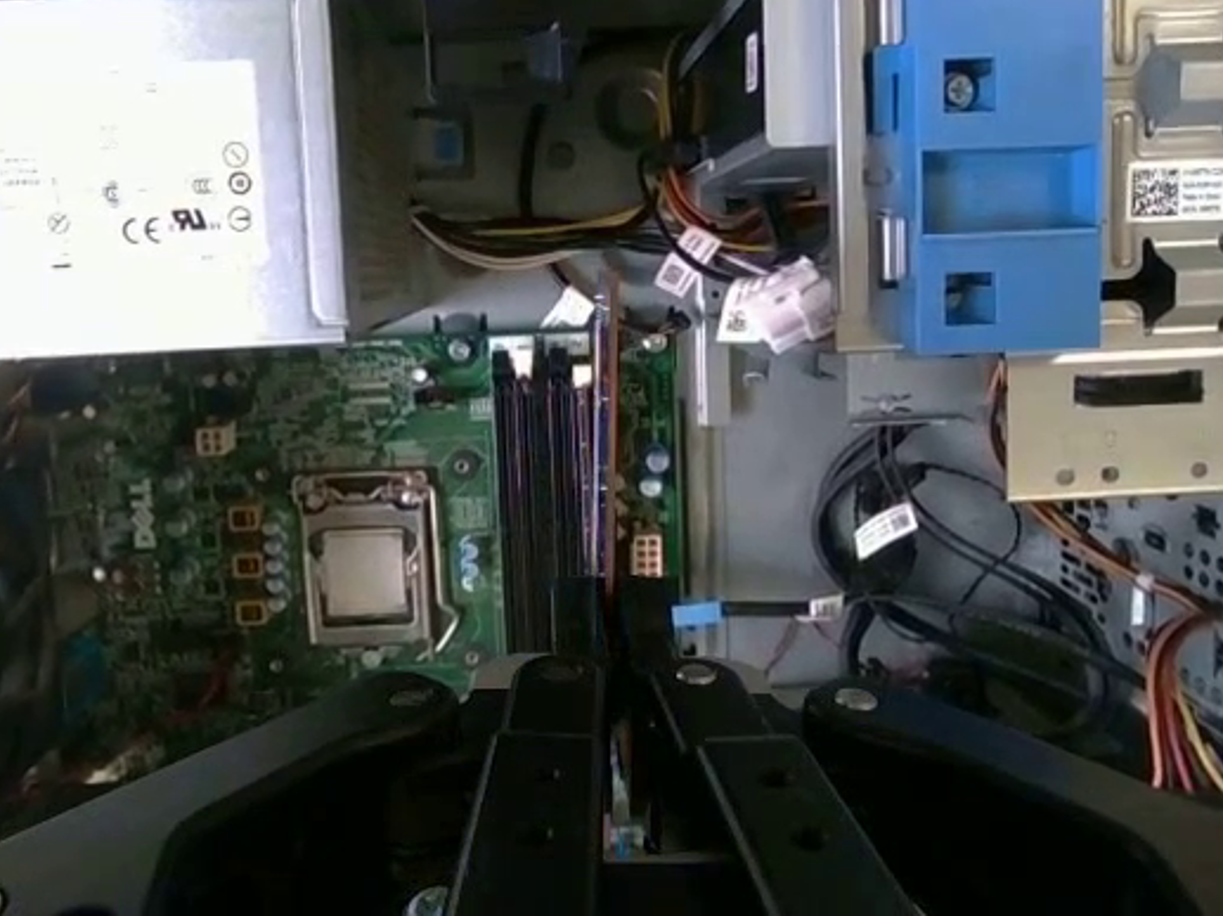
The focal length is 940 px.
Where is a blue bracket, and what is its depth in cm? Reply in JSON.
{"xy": [989, 117], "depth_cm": 18.8}
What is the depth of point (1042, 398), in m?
0.202
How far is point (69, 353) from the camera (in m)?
0.204
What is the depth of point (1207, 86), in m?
0.191
